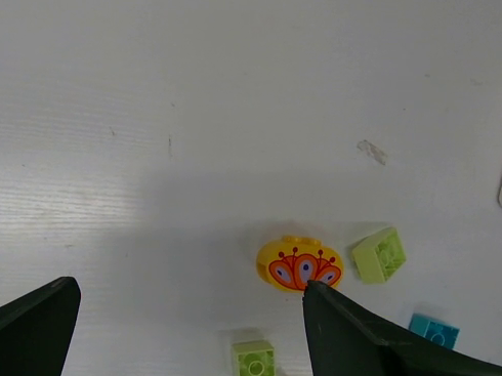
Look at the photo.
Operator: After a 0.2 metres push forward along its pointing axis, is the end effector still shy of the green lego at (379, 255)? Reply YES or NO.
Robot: NO.
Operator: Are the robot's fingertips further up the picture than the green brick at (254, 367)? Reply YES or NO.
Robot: YES.
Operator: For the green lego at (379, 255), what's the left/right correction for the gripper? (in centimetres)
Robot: Right: 14.9 centimetres.
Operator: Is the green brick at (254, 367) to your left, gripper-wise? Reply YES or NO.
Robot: NO.
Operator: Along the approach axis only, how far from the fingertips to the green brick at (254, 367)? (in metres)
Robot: 0.048 metres.
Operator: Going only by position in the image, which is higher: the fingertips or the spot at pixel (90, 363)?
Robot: The fingertips.
